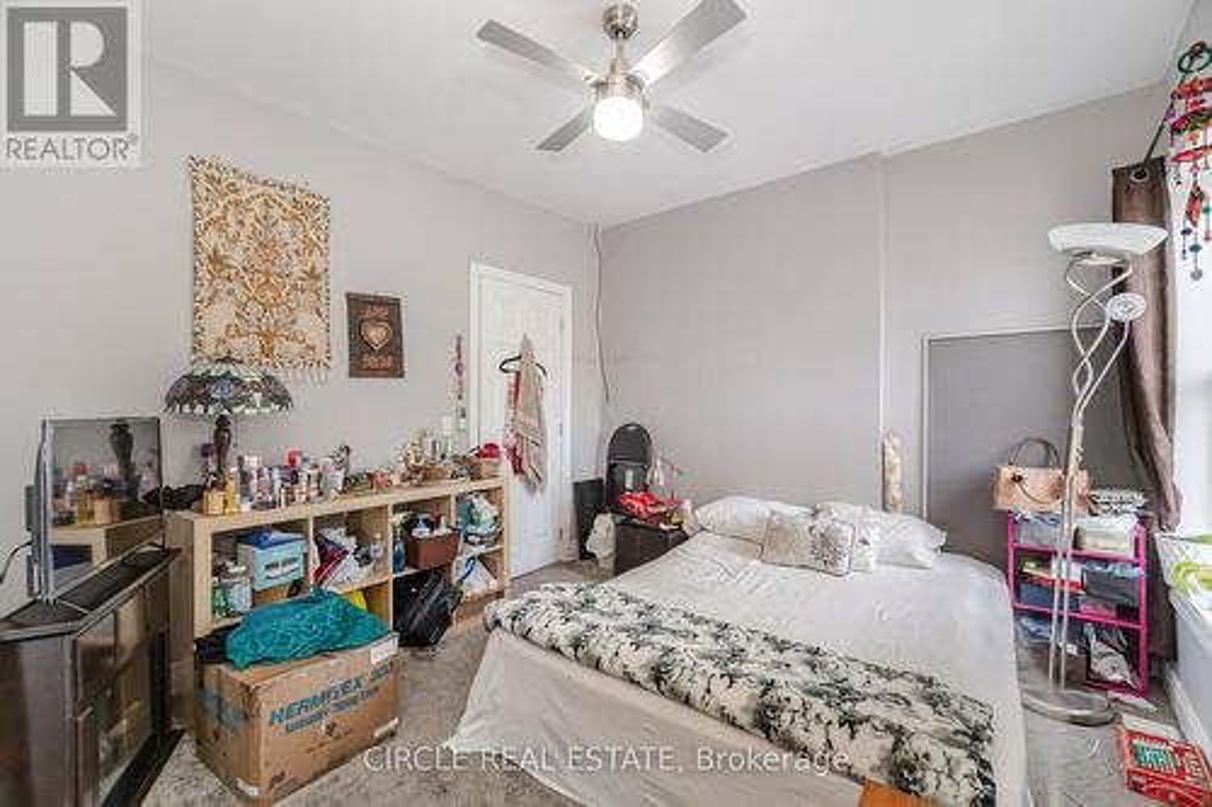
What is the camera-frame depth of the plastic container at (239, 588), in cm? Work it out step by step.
Edges: (231, 562), (239, 614)
Real span across the line of sight ≈ 22.4 cm
Span in pixels = √((239 − 231)² + (614 − 562)²) = 53 px
Focal length ≈ 520 px
Distance = focal length × real span / span in pixels = 520 × 22.4 / 53 = 219.8 cm
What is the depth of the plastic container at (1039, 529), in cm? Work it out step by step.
Edges: (1014, 531), (1059, 531)
Real span across the line of sight ≈ 22.4 cm
Span in pixels = 1059 − 1014 = 45 px
Distance = focal length × real span / span in pixels = 520 × 22.4 / 45 = 258.8 cm
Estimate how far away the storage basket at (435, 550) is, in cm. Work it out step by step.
Edges: (405, 554), (458, 548)
Real span across the line of sight ≈ 29.5 cm
Span in pixels = √((458 − 405)² + (554 − 548)²) = 53 px
Distance = focal length × real span / span in pixels = 520 × 29.5 / 53 = 289.4 cm
